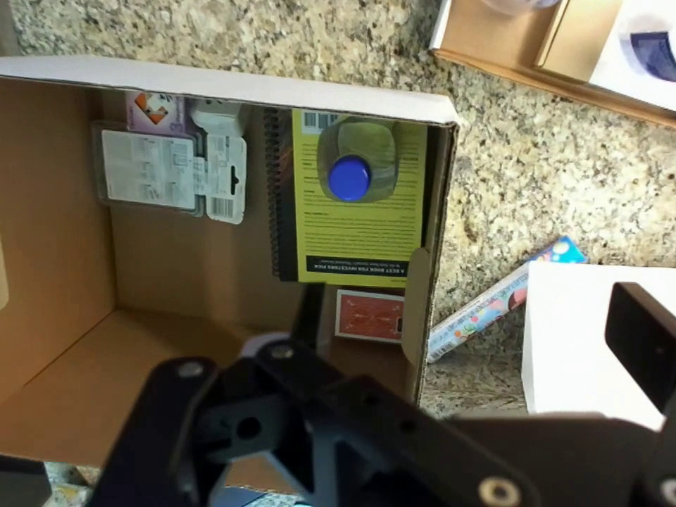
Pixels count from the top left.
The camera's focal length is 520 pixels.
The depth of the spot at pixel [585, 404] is 0.361 m.
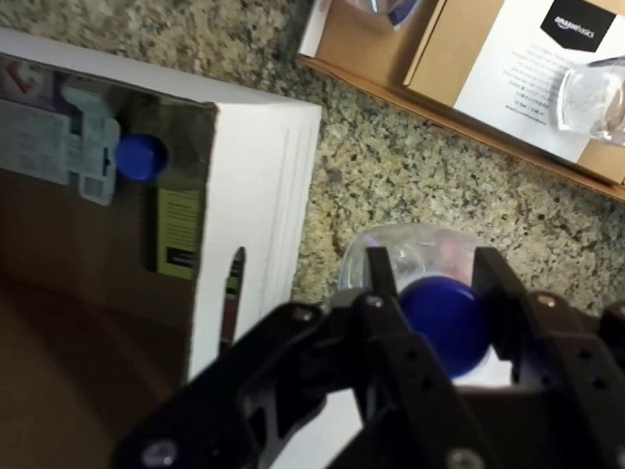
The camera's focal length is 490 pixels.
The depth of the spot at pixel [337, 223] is 0.553 m.
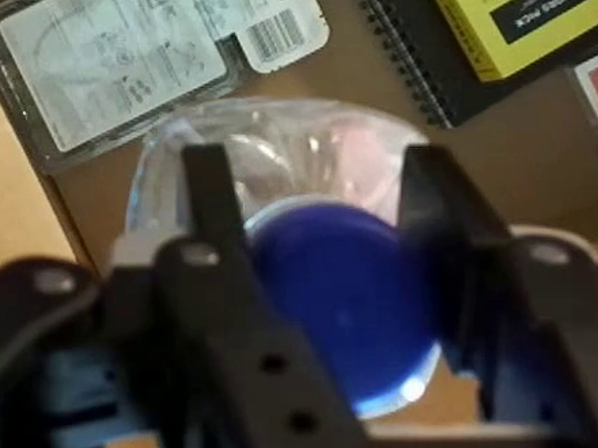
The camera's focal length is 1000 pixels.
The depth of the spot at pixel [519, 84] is 0.568 m.
